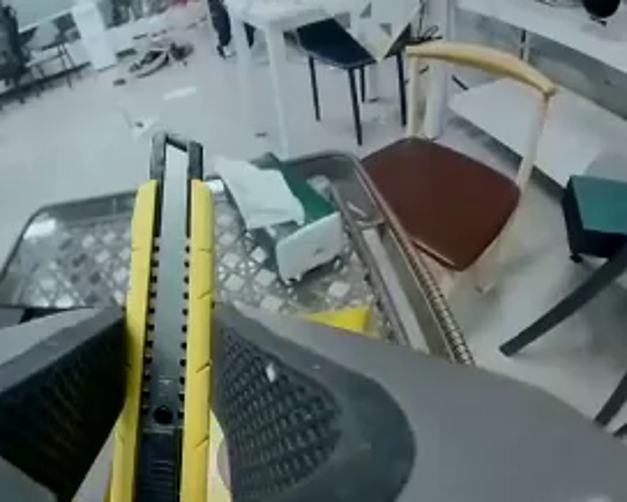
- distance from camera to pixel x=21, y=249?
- approx. 46.6 cm
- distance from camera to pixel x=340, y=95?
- approx. 198.9 cm
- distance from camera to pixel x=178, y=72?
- approx. 256.6 cm
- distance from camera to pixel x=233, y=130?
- approx. 187.1 cm
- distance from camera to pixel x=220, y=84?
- approx. 229.2 cm
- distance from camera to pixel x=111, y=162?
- approx. 173.7 cm
